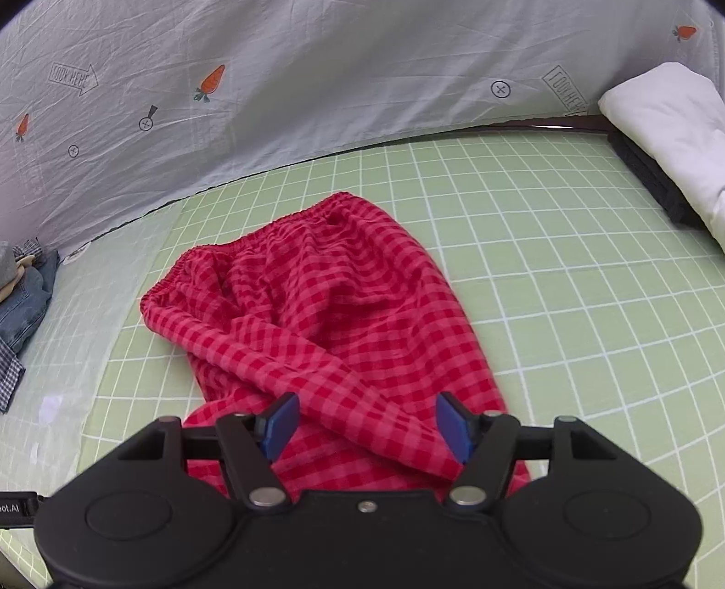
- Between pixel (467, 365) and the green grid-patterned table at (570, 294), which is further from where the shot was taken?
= green grid-patterned table at (570, 294)
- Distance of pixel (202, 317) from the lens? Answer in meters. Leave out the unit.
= 0.268
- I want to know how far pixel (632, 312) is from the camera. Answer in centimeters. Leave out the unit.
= 23.3
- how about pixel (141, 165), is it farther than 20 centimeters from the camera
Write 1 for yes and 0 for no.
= 1
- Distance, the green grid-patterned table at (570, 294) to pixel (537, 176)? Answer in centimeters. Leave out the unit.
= 20.7
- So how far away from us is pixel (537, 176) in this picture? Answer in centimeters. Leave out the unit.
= 38.9
